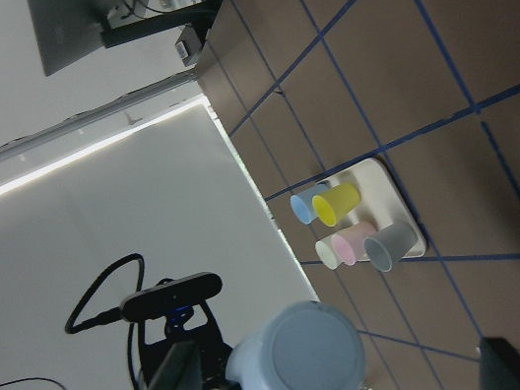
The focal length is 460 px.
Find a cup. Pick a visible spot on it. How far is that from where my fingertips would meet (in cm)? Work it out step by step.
Where the fingertips would meet: pixel (336, 350), depth ≈ 16.0 cm
Cup: pixel (386, 246), depth ≈ 86.2 cm
Ahead = object depth - fingertip depth = 86.2 - 16.0 = 70.2 cm
Right of the fingertips ≈ 14.6 cm
Down from the fingertips ≈ 5.8 cm
Straight-line distance = √(ahead² + right² + down²) = √(70.2² + 14.6² + 5.8²) = 71.9 cm
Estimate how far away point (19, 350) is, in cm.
220.7
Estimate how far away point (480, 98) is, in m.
0.63
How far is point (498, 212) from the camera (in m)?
0.70
